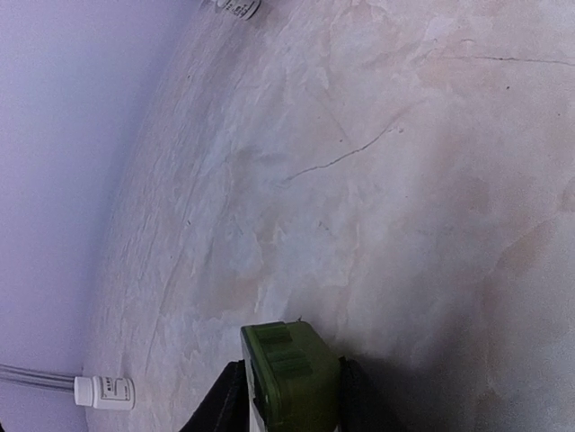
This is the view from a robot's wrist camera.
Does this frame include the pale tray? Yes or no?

No

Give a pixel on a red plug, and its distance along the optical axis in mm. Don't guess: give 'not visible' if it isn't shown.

not visible

